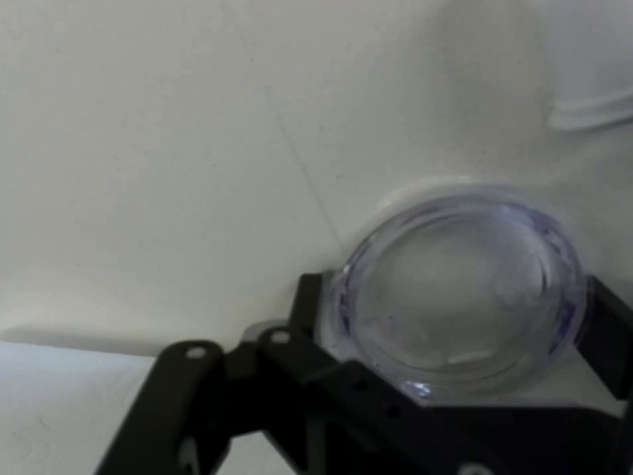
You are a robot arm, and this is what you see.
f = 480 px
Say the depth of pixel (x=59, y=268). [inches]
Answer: about 6.7 inches
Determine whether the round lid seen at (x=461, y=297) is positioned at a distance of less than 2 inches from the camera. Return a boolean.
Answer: false
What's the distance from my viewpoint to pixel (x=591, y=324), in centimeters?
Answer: about 14.0 centimeters
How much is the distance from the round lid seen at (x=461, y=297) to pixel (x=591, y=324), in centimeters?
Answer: about 3.9 centimeters
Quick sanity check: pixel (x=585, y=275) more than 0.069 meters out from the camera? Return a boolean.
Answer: true
